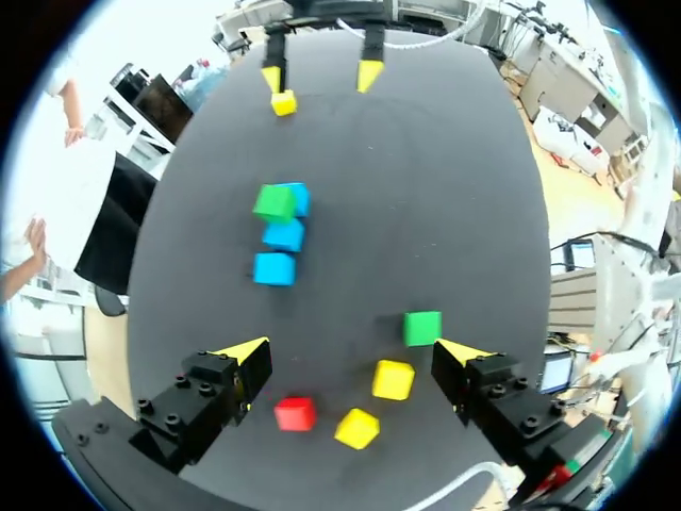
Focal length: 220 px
Tell me the distance from the viewpoint to pixel (x=381, y=264). Tell me briefly.

Pixel (x=381, y=264) lies at roughly 236 mm from the camera.

Tell me the distance from the viewpoint to the red cube @ (x=294, y=412). Tell me briefly.

The red cube @ (x=294, y=412) lies at roughly 184 mm from the camera.

Tell me the distance from the viewpoint to the loose green cube @ (x=421, y=329). Tell me briefly.

The loose green cube @ (x=421, y=329) lies at roughly 191 mm from the camera.

Tell me the distance from the viewpoint to pixel (x=280, y=200). Tell me briefly.

Pixel (x=280, y=200) lies at roughly 198 mm from the camera.

Tell me the distance from the viewpoint to pixel (x=458, y=209). Tell me briefly.

Pixel (x=458, y=209) lies at roughly 242 mm from the camera.

Tell me the distance from the viewpoint to pixel (x=238, y=150). Tell me briefly.

Pixel (x=238, y=150) lies at roughly 291 mm from the camera.

